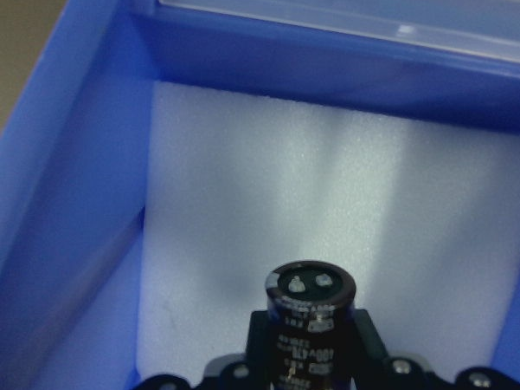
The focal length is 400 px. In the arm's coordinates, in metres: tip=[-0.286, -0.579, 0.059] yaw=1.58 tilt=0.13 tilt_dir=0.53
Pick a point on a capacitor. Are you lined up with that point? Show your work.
Capacitor: pixel (310, 294)
Where the gripper would land: (309, 334)
Offset right in the image ~ -0.003 m
Offset up in the image ~ 0.031 m
Image right, in the arm's axes = (cos(yaw), sin(yaw)) = (cos(1.58), sin(1.58)) = (-0.009, 1.000)
Image up, in the arm's axes = (-sin(yaw), cos(yaw)) = (-1.000, -0.009)
Move = offset right * image right + offset up * image up = -0.003 * (-0.009, 1.000) + 0.031 * (-1.000, -0.009) = (-0.031, -0.003) m
New position = tip + move = (-0.286, -0.579) + (-0.031, -0.003) = (-0.317, -0.582) m
Distance to move = sqrt((-0.031)**2 + (-0.003)**2) = 0.031 m
Lined up (within 0.02 m)? 0.031 >= 0.02, so no
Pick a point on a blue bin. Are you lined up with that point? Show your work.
Blue bin: pixel (445, 51)
Where the gripper would land: (309, 334)
Offset right in the image ~ 0.048 m
Offset up in the image ~ 0.108 m
Image right, in the arm's axes = (cos(yaw), sin(yaw)) = (cos(1.58), sin(1.58)) = (-0.009, 1.000)
Image up, in the arm's axes = (-sin(yaw), cos(yaw)) = (-1.000, -0.009)
Move = offset right * image right + offset up * image up = 0.048 * (-0.009, 1.000) + 0.108 * (-1.000, -0.009) = (-0.108, 0.047) m
New position = tip + move = (-0.286, -0.579) + (-0.108, 0.047) = (-0.394, -0.532) m
Distance to move = sqrt((-0.108)**2 + 0.047**2) = 0.118 m
Lined up (within 0.02 m)? 0.118 >= 0.02, so no
